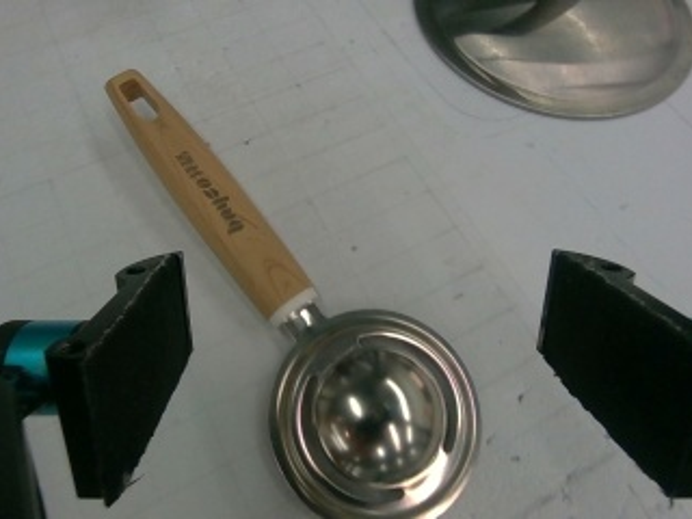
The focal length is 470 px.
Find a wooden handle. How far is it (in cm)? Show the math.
Pixel: (228, 221)
Endpoints: (182, 211), (230, 174)
Size in pixels = √((230 - 182)² + (211 - 174)²) = 61 px
Real size ≈ 2.3 cm
Depth = focal length × real size / size in pixels = 470 × 2.3 / 61 = 17.7 cm
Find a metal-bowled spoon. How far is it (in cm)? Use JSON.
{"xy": [375, 405], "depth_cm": 15.8}
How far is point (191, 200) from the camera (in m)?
0.172
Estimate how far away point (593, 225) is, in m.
0.197
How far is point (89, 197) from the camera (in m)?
0.196
